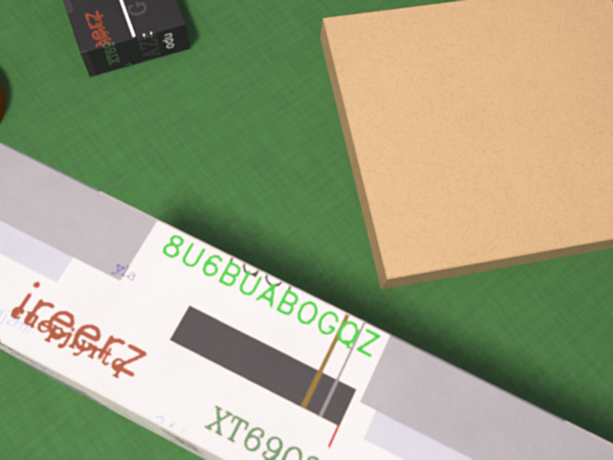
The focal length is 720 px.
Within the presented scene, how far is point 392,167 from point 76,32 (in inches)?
8.54

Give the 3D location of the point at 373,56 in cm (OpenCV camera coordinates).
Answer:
(4.4, -11.4, 47.0)

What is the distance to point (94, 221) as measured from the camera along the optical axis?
0.775 feet

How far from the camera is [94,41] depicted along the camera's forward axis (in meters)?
0.454

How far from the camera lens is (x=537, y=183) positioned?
1.460 ft

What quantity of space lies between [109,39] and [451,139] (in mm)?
225

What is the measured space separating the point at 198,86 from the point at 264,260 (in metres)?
0.129

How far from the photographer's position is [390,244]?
42.5cm

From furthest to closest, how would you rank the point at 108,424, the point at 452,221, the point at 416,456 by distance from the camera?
1. the point at 452,221
2. the point at 108,424
3. the point at 416,456

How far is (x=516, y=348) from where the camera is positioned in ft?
1.417

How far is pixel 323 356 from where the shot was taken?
22.5cm

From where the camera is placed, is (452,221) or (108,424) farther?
(452,221)

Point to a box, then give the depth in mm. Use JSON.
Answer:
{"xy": [500, 135], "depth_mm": 455}

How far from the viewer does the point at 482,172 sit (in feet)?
1.461

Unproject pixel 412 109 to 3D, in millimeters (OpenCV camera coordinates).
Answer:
(67, -77, 458)

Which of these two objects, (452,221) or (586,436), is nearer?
(586,436)

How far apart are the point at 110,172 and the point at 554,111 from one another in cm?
28.7

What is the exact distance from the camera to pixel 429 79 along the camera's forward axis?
1.531 ft
